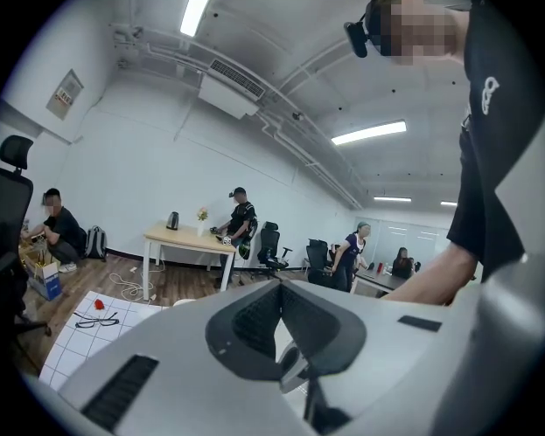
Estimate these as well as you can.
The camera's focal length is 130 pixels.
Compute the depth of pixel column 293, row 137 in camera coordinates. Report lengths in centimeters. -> The camera is 277.3 centimeters from pixel column 293, row 137.
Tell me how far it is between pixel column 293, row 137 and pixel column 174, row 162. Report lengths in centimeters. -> I get 250.2 centimeters.
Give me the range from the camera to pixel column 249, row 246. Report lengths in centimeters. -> The depth is 218.1 centimeters.
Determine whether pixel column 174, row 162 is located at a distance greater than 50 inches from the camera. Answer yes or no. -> yes
